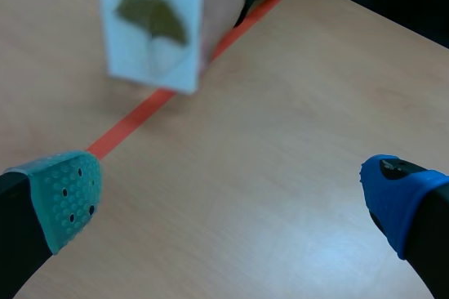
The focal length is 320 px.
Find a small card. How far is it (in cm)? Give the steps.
Position in the image: (150, 6)
Edge pixels: (103, 26), (199, 31)
Span in the image = √((199 − 103)² + (31 − 26)²) = 96 px
Real span ≈ 8.5 cm
Distance = focal length × real span / span in the image = 320 × 8.5 / 96 = 28.3 cm
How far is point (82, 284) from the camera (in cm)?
26.4
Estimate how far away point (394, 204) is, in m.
0.09
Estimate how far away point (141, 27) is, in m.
0.28
